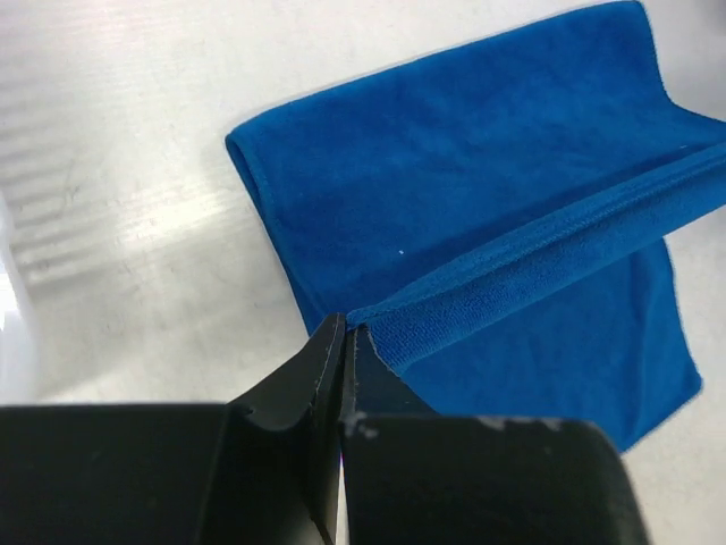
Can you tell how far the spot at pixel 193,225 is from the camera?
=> around 0.245 m
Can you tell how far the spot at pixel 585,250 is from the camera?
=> around 0.190 m
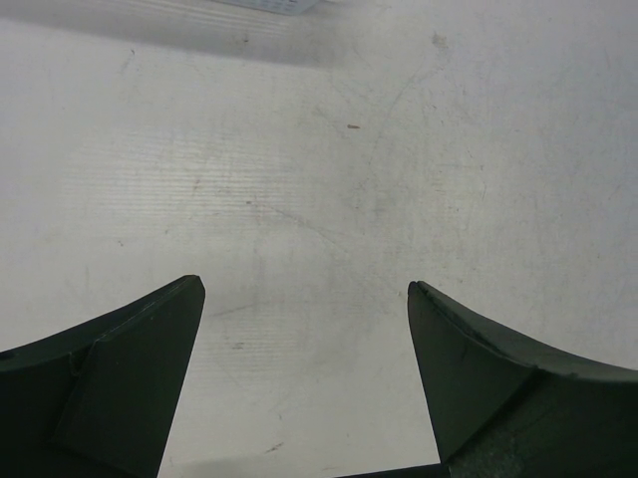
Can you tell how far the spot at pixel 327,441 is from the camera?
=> around 0.380 m
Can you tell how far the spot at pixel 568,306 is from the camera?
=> around 0.444 m
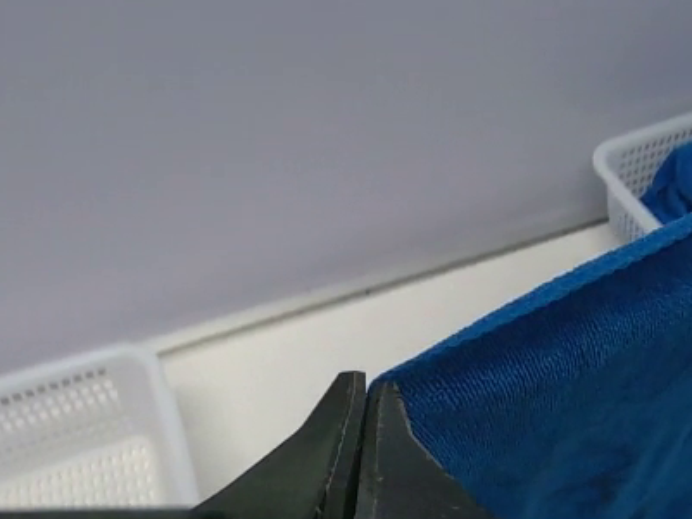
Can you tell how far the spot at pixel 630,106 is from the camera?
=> around 0.740 m
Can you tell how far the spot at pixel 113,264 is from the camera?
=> around 0.665 m
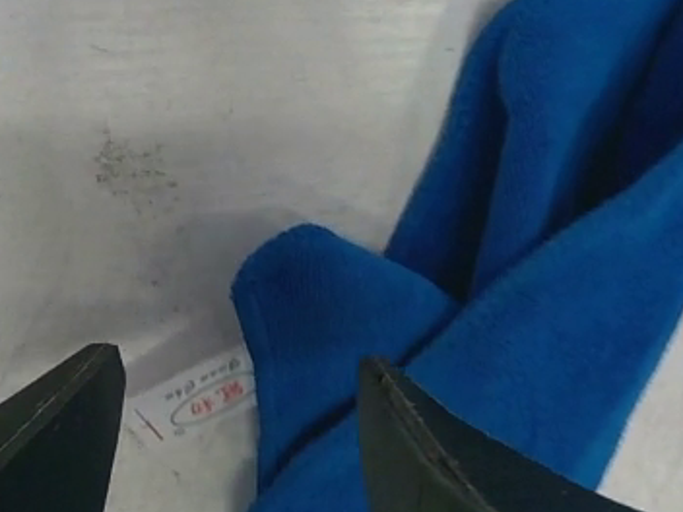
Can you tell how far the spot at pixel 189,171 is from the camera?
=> around 0.172 m
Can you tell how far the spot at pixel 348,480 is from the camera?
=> around 0.200 m
